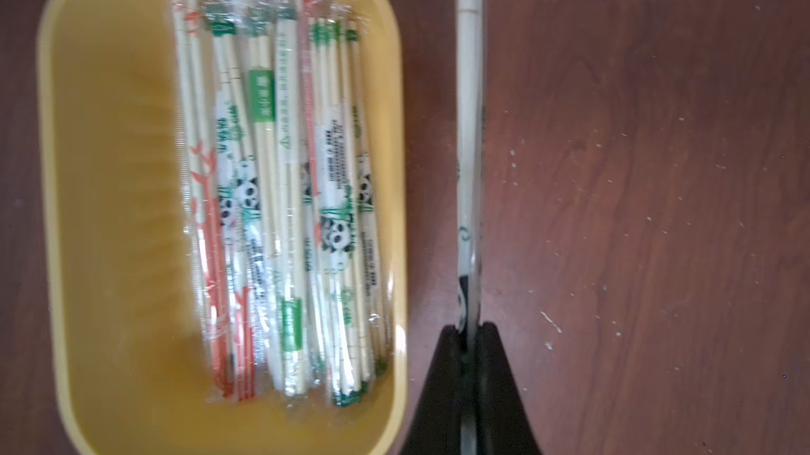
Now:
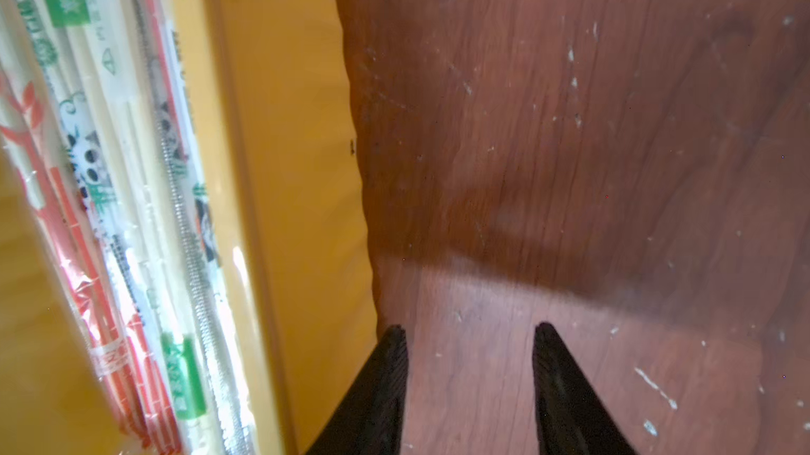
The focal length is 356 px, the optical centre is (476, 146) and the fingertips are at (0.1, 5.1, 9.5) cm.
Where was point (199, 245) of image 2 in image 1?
[313, 243]
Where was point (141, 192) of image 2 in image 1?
[284, 212]
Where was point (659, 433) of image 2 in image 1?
[553, 348]
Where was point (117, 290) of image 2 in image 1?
[235, 279]
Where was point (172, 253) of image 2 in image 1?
[299, 248]
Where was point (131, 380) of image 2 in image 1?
[229, 344]
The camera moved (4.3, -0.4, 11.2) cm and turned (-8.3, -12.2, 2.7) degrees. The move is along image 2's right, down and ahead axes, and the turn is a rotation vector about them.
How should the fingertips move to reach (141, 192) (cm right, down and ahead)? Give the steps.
In image 1: (284, 212)
Lens distortion: small
With the camera's turn undone = (284, 212) rotated by (8.3, 12.2, -2.7) degrees = (377, 163)
Shift in x = 377 - 141 = 236 px
Pixels from centre = 377 - 476 = -99 px
Depth = (focal length · move right - pixels from centre · move ahead) / shift = (356 · 4.3 - (-99) · 11.2) / 236 = (1530.8 - (-1108.8)) / 236 = 2639.6 / 236 = 11.2 cm
Right of the camera = (x - centre x) · depth / focal length = (141 - 476) · 11.2 / 356 = -10.5 cm
Down from the camera = (y - centre y) · depth / focal length = (192 - 146) · 11.2 / 356 = 1.4 cm
Offset = (right, down, depth) - fingertips = (-10.5, 1.4, 11.2) - (0.1, 5.1, 9.5) = (-10.6, -3.7, 1.7) cm
Between the fingers? no
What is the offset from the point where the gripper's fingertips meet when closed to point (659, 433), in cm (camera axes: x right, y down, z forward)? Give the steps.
In image 1: (553, 348)
Lens distortion: small
With the camera's turn undone = (553, 348) rotated by (8.3, 12.2, -2.7) degrees = (638, 291)
Shift in y = 291 - 433 = -142 px
Pixels from centre = 291 - 146 = 145 px
Depth = (focal length · move down - pixels from centre · move ahead) / shift = (356 · (-0.4) - 145 · 11.2) / (-142) = (-142.4 - 1624) / (-142) = -1766.4 / (-142) = 12.4 cm
Right of the camera ≈ 6.4 cm
Down from the camera ≈ 9.4 cm
Offset = (right, down, depth) - fingertips = (6.4, 9.4, 12.4) - (0.1, 5.1, 9.5) = (6.3, 4.3, 2.9) cm
Between the fingers? no
